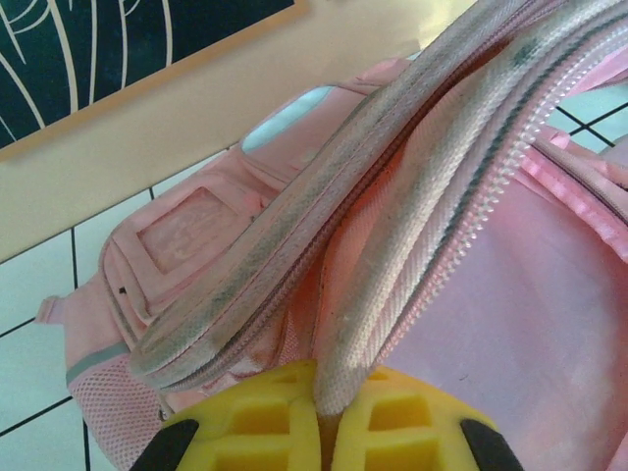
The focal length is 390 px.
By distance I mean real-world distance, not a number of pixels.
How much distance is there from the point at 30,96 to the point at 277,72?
0.225m

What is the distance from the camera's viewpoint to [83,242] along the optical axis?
0.423 meters

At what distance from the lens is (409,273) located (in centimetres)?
7.3

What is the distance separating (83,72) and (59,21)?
0.041m

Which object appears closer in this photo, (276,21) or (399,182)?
(399,182)

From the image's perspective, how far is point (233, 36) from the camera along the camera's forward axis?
36.3cm

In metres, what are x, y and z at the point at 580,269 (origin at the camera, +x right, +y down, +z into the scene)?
(0.153, 0.018, 0.219)

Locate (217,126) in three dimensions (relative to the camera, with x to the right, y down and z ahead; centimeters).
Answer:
(-10.4, -12.2, 42.3)

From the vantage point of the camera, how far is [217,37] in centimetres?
35.8

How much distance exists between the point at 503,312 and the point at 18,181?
44.1 centimetres

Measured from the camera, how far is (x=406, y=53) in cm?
45.3

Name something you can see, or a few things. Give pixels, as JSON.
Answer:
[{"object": "zipper band", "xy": [392, 245]}]

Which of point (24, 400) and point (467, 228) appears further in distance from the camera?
point (24, 400)

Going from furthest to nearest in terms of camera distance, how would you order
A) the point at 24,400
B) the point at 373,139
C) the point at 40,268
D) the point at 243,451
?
the point at 40,268 → the point at 24,400 → the point at 373,139 → the point at 243,451

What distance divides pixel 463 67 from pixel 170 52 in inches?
13.31

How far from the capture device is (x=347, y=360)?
0.070 metres

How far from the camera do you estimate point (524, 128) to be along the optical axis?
0.246 feet

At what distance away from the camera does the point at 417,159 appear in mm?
75
